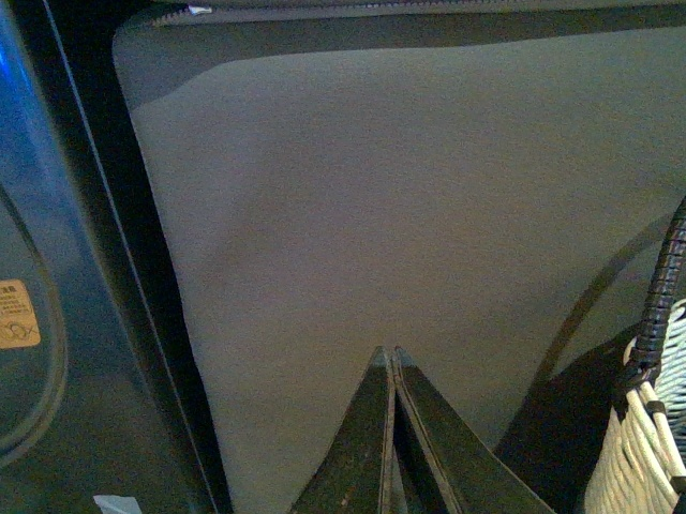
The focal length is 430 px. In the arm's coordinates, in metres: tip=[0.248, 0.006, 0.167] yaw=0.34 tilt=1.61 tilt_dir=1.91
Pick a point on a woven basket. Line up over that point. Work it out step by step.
Woven basket: pixel (654, 428)
Where the gripper would land: (376, 357)
Offset right in the picture ~ 0.122 m
Offset up in the picture ~ 0.049 m (measured parallel to the ground, though from here the point appears below the landing spot)
Picture right, in the arm's axes = (cos(yaw), sin(yaw)) = (cos(0.34), sin(0.34)) = (0.943, 0.333)
Picture up, in the arm's axes = (-sin(yaw), cos(yaw)) = (-0.333, 0.943)
Move = offset right * picture right + offset up * picture up = 0.122 * (0.943, 0.333) + 0.049 * (-0.333, 0.943) = (0.099, 0.087) m
Target = tip + move = (0.248, 0.006) + (0.099, 0.087) = (0.347, 0.093) m
Length of the move = sqrt(0.099**2 + 0.087**2) = 0.132 m
Lined up before the move (within 0.02 m)? 0.132 >= 0.02, so no
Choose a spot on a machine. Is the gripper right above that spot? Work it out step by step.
Machine: pixel (64, 321)
Where the gripper would land: (376, 357)
Offset right in the picture ~ -0.209 m
Offset up in the picture ~ 0.165 m
Picture right, in the arm's axes = (cos(yaw), sin(yaw)) = (cos(0.34), sin(0.34)) = (0.943, 0.333)
Picture up, in the arm's axes = (-sin(yaw), cos(yaw)) = (-0.333, 0.943)
Move = offset right * picture right + offset up * picture up = -0.209 * (0.943, 0.333) + 0.165 * (-0.333, 0.943) = (-0.252, 0.086) m
Target = tip + move = (0.248, 0.006) + (-0.252, 0.086) = (-0.004, 0.092) m
Length of the move = sqrt((-0.252)**2 + 0.086**2) = 0.266 m
Lined up (within 0.02 m)? 0.266 >= 0.02, so no
